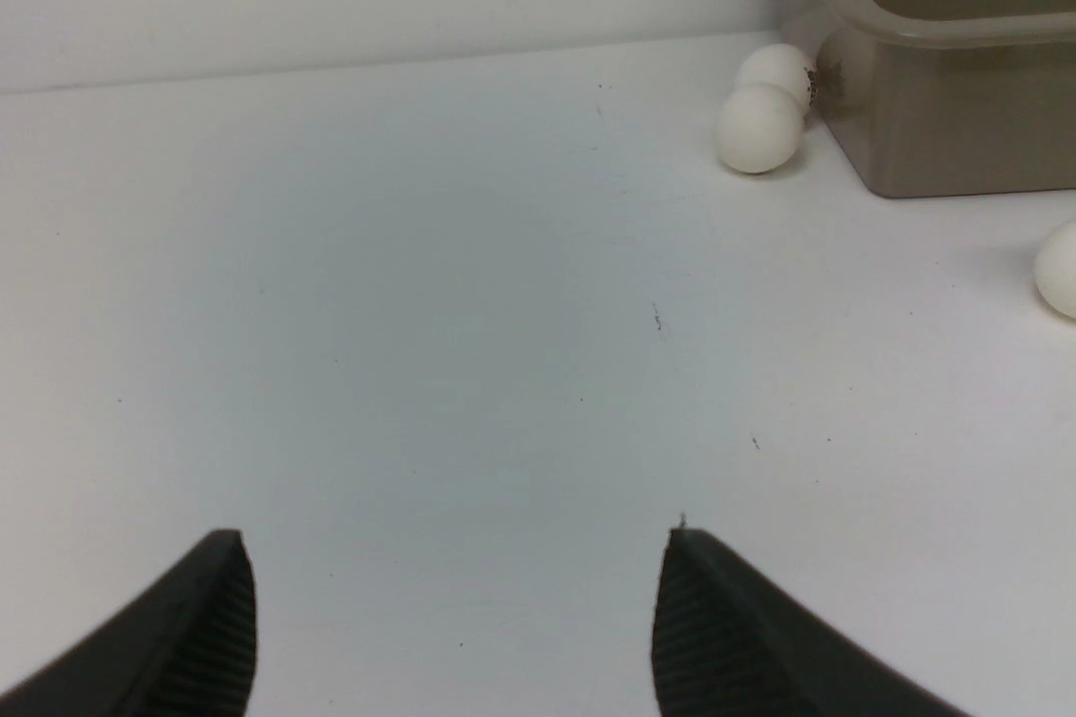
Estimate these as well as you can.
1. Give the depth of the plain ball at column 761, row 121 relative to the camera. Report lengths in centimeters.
Approximately 40.7 centimeters.
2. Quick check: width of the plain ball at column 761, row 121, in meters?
Approximately 0.037 meters.
